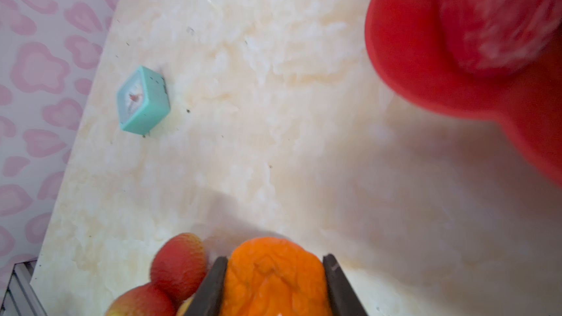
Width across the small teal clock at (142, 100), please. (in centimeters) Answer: Approximately 7.7 cm.
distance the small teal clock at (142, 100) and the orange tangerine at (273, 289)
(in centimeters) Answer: Around 26.0 cm, point to point.
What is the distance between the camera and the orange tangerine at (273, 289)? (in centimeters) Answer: Looks like 7.2 cm.
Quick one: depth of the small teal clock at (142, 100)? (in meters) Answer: The camera is 0.260 m from the small teal clock at (142, 100).
